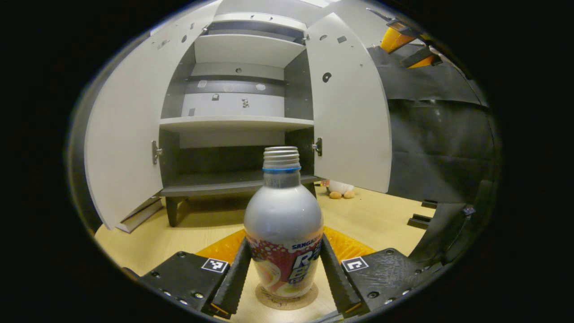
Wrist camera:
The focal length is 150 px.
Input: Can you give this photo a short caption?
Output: A bottle without a cap stands between gripper jaws in front of an open cabinet.
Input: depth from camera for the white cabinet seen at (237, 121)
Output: 33.1 cm
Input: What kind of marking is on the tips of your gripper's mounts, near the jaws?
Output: There are small square black-and-white markers there.
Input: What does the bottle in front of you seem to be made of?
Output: It seems to be made of metal, probably aluminium.
